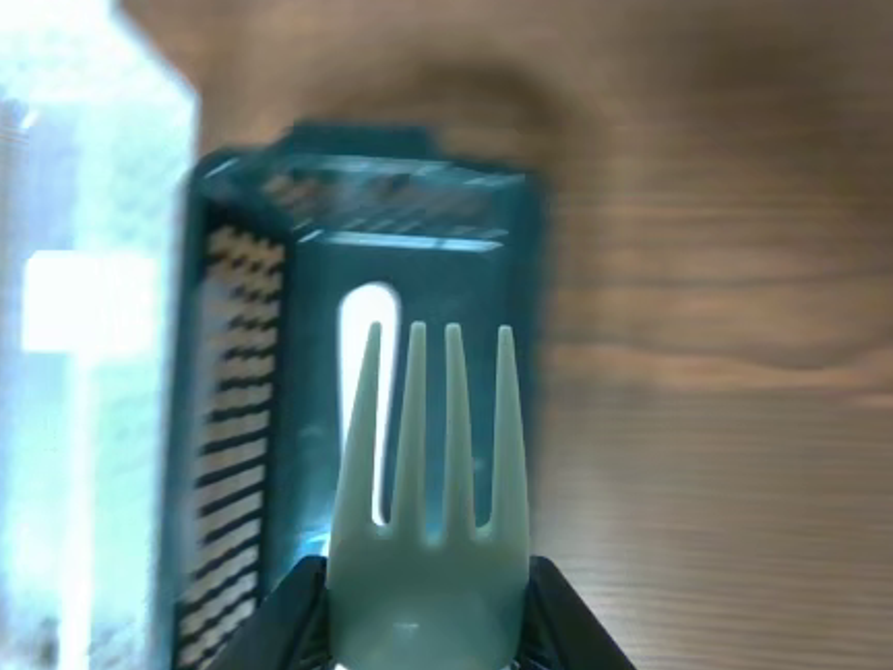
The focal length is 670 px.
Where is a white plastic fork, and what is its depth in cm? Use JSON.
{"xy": [422, 592], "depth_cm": 8.3}
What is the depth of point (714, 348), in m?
0.29
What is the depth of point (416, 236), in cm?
30.5
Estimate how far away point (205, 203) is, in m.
0.24
